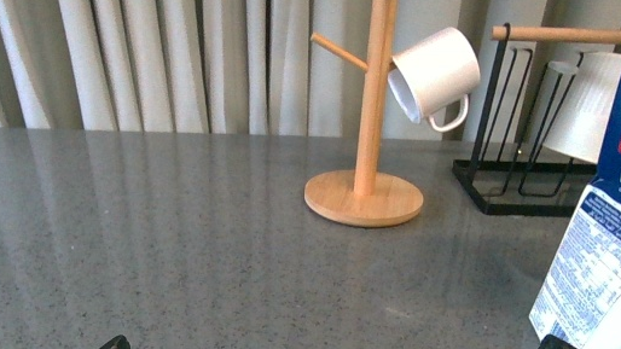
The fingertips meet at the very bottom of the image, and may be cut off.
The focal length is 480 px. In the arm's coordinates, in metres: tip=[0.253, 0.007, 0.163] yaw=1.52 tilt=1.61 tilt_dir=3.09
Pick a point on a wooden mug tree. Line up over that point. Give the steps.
Wooden mug tree: at (360, 197)
Spot straight below the gripper: below the picture
Offset right in the picture ~ 0.077 m
Offset up in the picture ~ 0.391 m
Picture right, in the arm's axes = (cos(yaw), sin(yaw)) = (cos(1.52), sin(1.52)) = (0.051, 0.999)
Picture up, in the arm's axes = (-sin(yaw), cos(yaw)) = (-0.999, 0.051)
Move = offset right * picture right + offset up * picture up = 0.077 * (0.051, 0.999) + 0.391 * (-0.999, 0.051) = (-0.387, 0.097) m
Target = tip + move = (0.253, 0.007) + (-0.387, 0.097) = (-0.134, 0.104) m
Length of the move = sqrt((-0.387)**2 + 0.097**2) = 0.399 m
Lined up to begin with (within 0.02 m)? 0.399 >= 0.02, so no
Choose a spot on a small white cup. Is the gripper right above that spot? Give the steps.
Small white cup: at (435, 74)
Spot straight below the gripper: below the picture
Offset right in the picture ~ 0.129 m
Offset up in the picture ~ 0.377 m
Picture right, in the arm's axes = (cos(yaw), sin(yaw)) = (cos(1.52), sin(1.52)) = (0.051, 0.999)
Picture up, in the arm's axes = (-sin(yaw), cos(yaw)) = (-0.999, 0.051)
Move = offset right * picture right + offset up * picture up = 0.129 * (0.051, 0.999) + 0.377 * (-0.999, 0.051) = (-0.370, 0.148) m
Target = tip + move = (0.253, 0.007) + (-0.370, 0.148) = (-0.117, 0.155) m
Length of the move = sqrt((-0.370)**2 + 0.148**2) = 0.399 m
Lined up (within 0.02 m)? 0.399 >= 0.02, so no
